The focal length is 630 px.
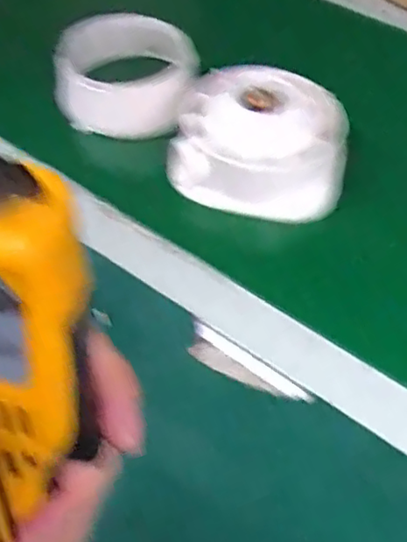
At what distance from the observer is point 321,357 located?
1.381ft

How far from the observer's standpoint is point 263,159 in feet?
1.580

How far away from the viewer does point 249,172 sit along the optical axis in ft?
1.604

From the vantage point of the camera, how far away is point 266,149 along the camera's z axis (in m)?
0.480

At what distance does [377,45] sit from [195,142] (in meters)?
0.279

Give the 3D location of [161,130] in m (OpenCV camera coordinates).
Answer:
(-0.038, -0.127, 0.567)

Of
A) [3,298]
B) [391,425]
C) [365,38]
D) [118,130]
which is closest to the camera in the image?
[3,298]

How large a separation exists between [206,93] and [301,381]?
268 millimetres

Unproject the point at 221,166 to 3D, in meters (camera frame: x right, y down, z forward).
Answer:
(0.015, -0.082, 0.490)

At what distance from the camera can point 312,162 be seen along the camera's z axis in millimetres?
485

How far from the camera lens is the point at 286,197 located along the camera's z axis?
19.99 inches

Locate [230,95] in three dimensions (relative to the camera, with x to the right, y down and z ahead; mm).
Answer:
(23, -147, 517)

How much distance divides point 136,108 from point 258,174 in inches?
5.91

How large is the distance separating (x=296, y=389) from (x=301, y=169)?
17.7cm

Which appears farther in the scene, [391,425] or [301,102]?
[301,102]

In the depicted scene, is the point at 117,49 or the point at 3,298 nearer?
the point at 3,298

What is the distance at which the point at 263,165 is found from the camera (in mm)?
484

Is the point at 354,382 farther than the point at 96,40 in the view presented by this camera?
No

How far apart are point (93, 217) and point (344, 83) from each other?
13.65 inches

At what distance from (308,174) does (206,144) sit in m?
0.086

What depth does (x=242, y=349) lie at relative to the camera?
0.422 metres

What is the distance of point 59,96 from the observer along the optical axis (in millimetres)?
575

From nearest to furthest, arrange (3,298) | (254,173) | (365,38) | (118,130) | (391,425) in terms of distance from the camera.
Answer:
1. (3,298)
2. (391,425)
3. (254,173)
4. (118,130)
5. (365,38)
